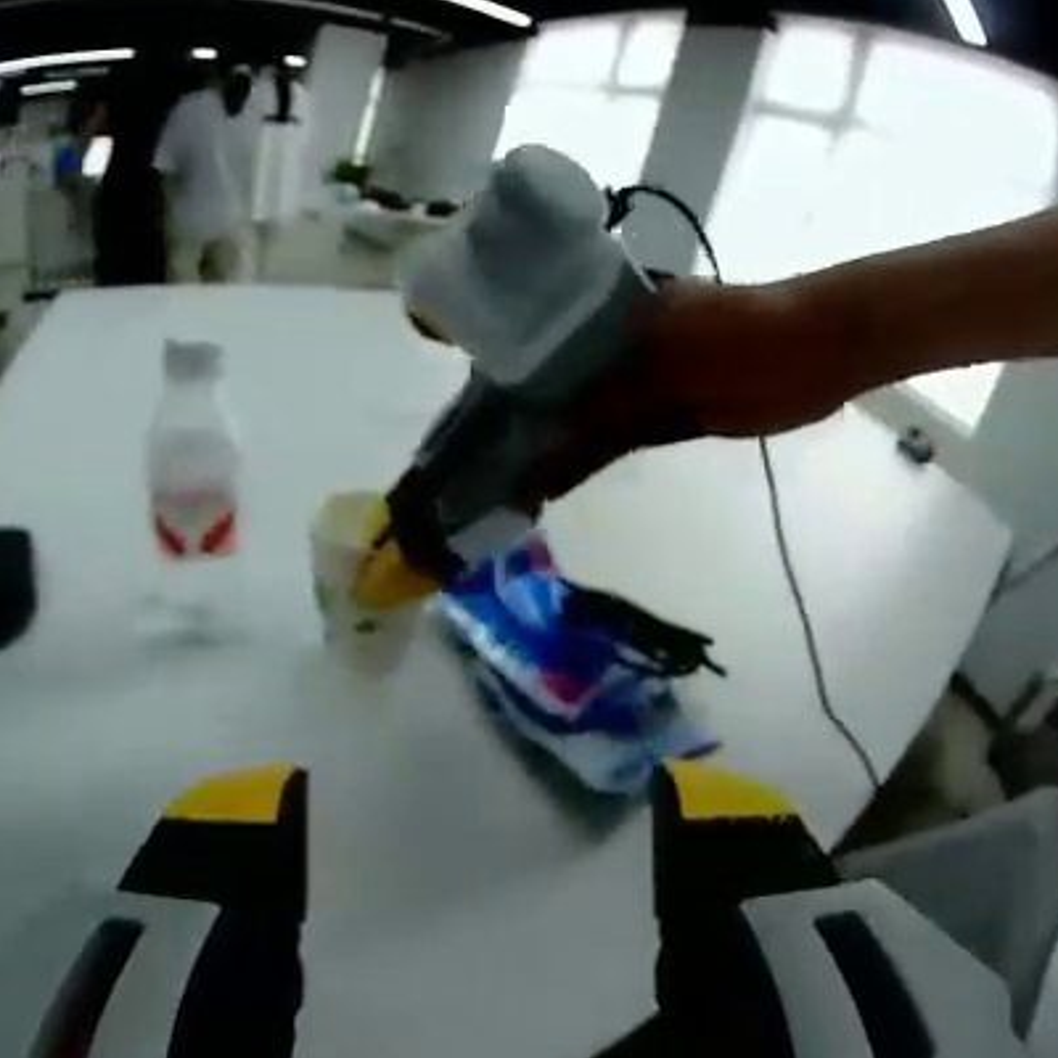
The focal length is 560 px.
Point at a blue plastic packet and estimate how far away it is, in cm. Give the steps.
Position in the image: (559, 686)
Edge pixels: (506, 735), (615, 638)
Size in pixels = sqrt((615 - 506)^2 + (735 - 638)^2) = 146 px
True size: about 8.6 cm
Depth = focal length * true size / size in pixels = 560 * 8.6 / 146 = 33.0 cm
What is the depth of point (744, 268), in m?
2.547
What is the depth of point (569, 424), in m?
0.194
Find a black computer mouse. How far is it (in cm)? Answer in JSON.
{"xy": [6, 580], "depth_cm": 26.2}
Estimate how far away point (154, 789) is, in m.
0.221
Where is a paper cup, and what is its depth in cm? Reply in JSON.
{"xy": [366, 636], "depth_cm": 27.8}
